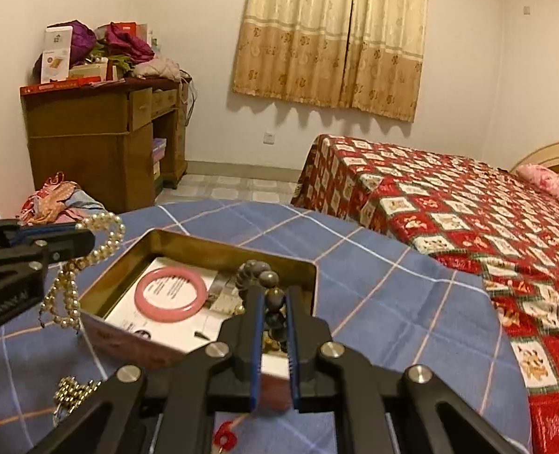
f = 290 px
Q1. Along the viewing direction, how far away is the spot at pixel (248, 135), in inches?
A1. It's roughly 87.5 inches from the lens.

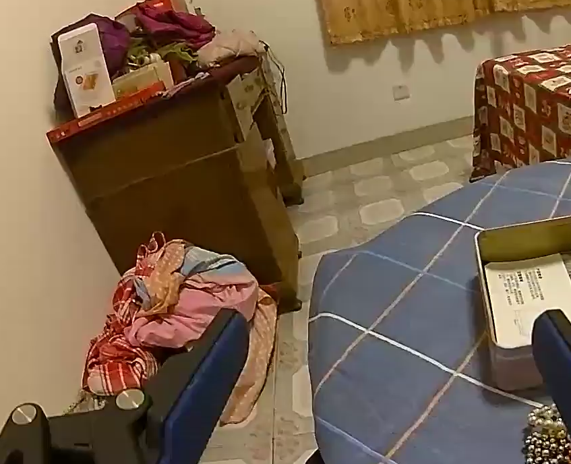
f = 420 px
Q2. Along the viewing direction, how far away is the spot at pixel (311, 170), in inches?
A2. It's roughly 96.2 inches from the lens.

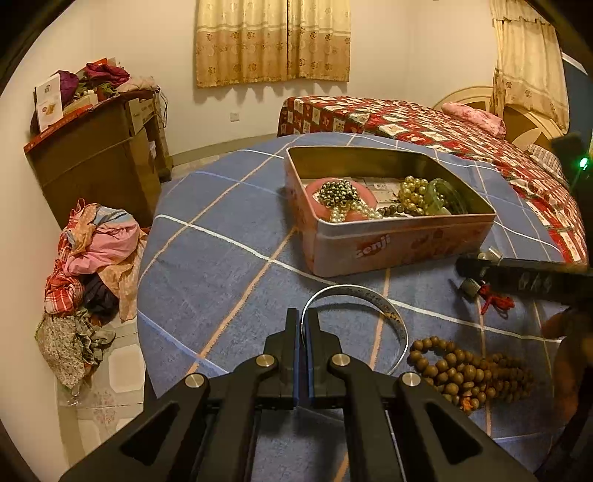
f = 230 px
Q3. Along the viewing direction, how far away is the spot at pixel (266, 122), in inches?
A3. It's roughly 78.2 inches from the lens.

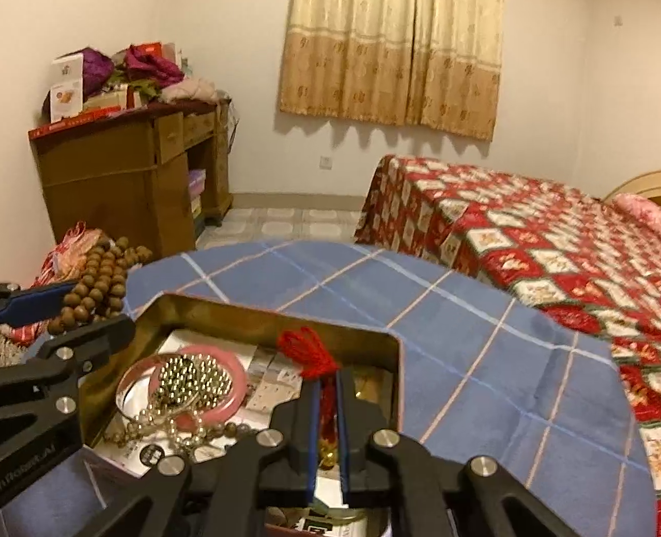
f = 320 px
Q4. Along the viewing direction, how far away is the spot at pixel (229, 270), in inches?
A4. It's roughly 13.8 inches from the lens.

